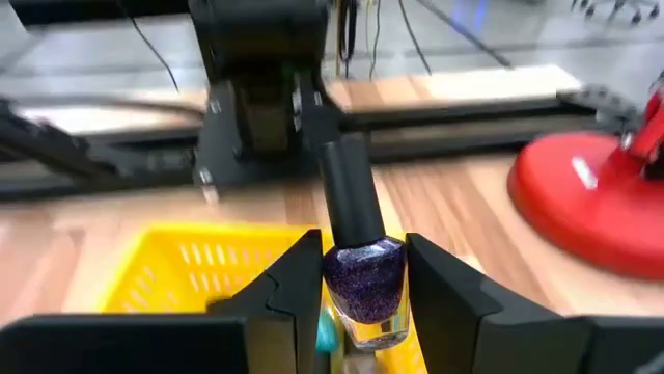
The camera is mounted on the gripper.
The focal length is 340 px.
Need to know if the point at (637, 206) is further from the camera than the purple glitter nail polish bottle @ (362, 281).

yep

